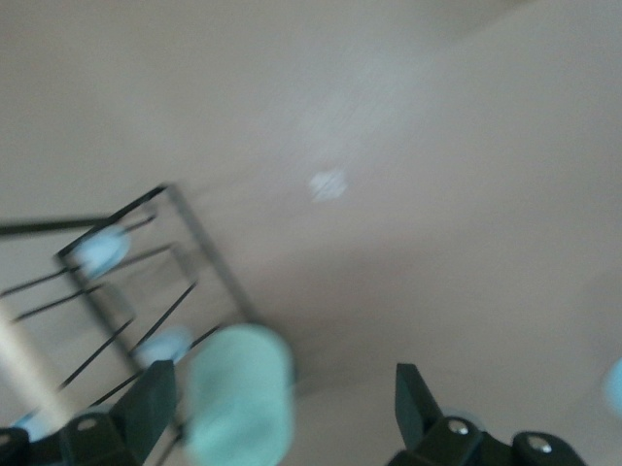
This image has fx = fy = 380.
Input: Tell me whether the mint-green cup @ (237,402) is left or right of the end effector. Return JSON.
Output: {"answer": "left"}
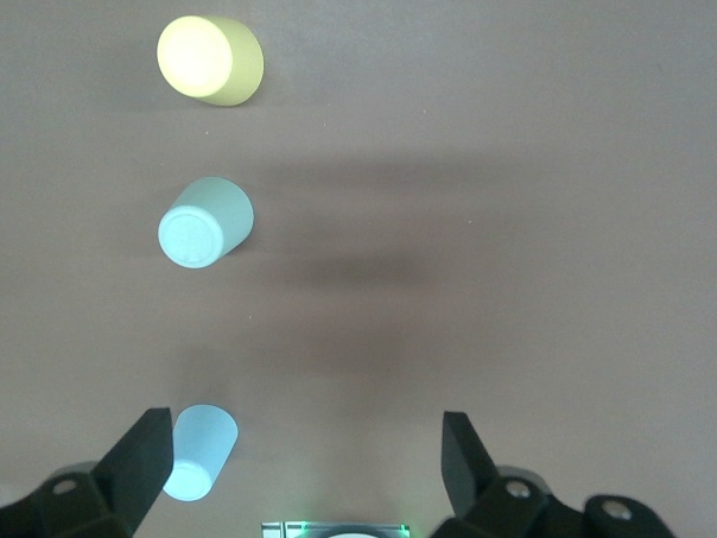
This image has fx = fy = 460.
Input: Tell me whether the yellow cup @ (209,61) is left or right of the end effector. Return JSON.
Output: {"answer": "left"}
